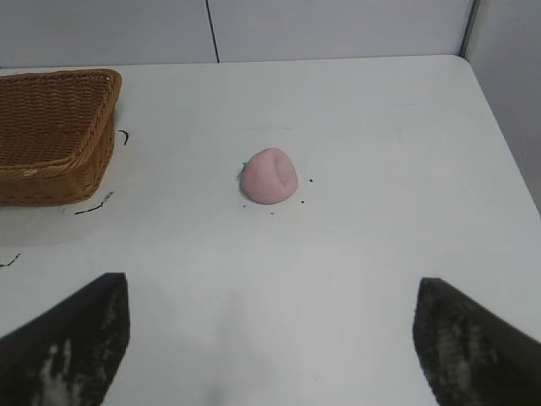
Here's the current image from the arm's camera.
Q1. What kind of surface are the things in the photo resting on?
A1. A white tabletop

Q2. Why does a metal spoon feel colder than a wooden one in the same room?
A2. Metal conducts heat away from your hand faster than wood does.

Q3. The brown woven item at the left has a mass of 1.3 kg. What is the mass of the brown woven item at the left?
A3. 1.3 kg

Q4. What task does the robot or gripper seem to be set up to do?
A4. Put the item in the container

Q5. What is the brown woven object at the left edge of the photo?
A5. A basket

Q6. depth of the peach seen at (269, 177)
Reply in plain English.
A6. About 0.470 m from the camera.

